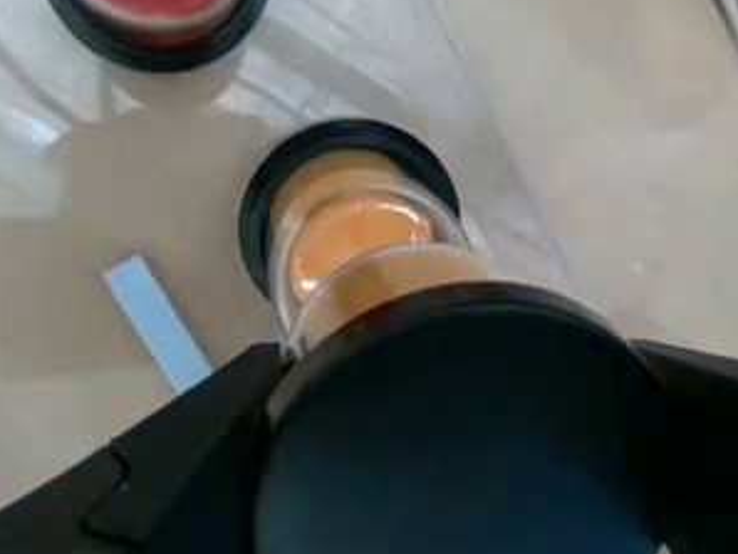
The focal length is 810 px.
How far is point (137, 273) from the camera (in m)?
0.176
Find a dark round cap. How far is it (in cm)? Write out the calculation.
Pixel: (456, 542)
Opposite edges: (261, 476), (640, 482)
Size in pixels = sqrt((640 - 261)**2 + (482 - 476)**2) = 379 px
Physical size ~ 4.1 cm
Depth = focal length * physical size / size in pixels = 810 * 4.1 / 379 = 8.8 cm
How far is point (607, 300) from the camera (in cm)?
20.5
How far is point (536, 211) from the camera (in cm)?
19.8
